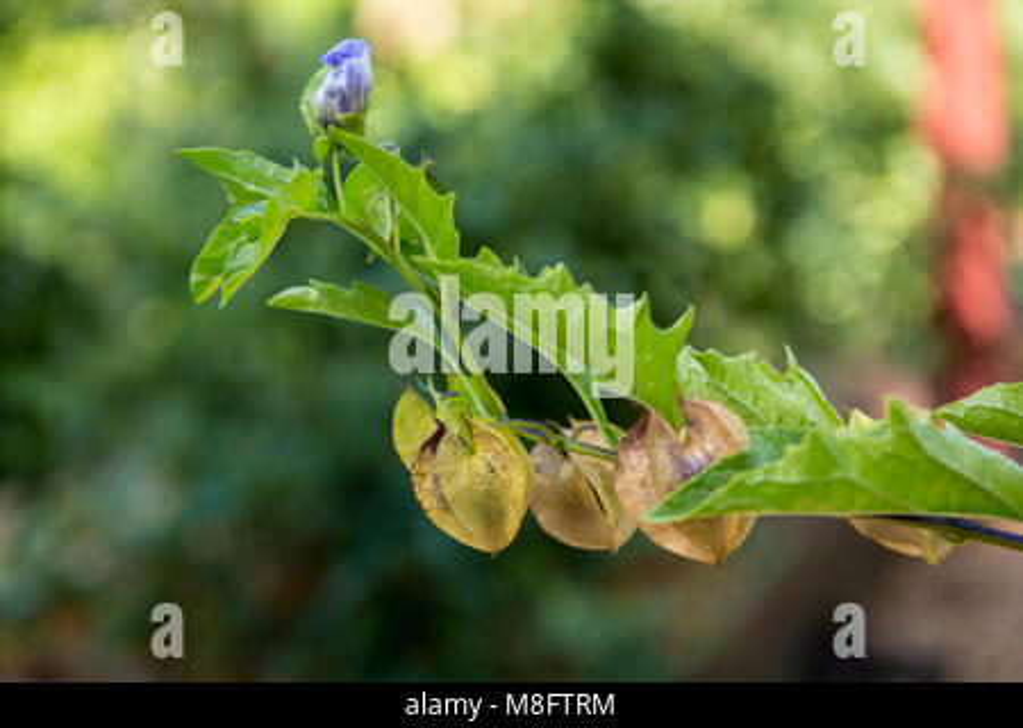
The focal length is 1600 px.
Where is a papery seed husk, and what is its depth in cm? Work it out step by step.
Position in the image: (676, 465)
Opposite edges: (683, 403), (699, 560)
Apparent size = sqrt((699 - 683)^2 + (560 - 403)^2) = 158 px
Physical size: about 2.9 cm
Distance from the camera = focal length * physical size / apparent size = 1600 * 2.9 / 158 = 29.4 cm
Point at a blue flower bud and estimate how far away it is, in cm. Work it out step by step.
Position in the image: (344, 83)
Opposite edges: (326, 126), (360, 39)
Apparent size = sqrt((360 - 326)^2 + (126 - 39)^2) = 93 px
Physical size: about 1.9 cm
Distance from the camera = focal length * physical size / apparent size = 1600 * 1.9 / 93 = 32.7 cm
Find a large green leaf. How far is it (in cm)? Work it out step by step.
Position in the image: (574, 321)
Opposite edges: (419, 260), (674, 376)
Apparent size = sqrt((674 - 419)^2 + (376 - 260)^2) = 280 px
Physical size: about 5.2 cm
Distance from the camera = focal length * physical size / apparent size = 1600 * 5.2 / 280 = 29.7 cm
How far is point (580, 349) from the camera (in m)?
0.298
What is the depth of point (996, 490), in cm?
28.7
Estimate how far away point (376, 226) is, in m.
0.321
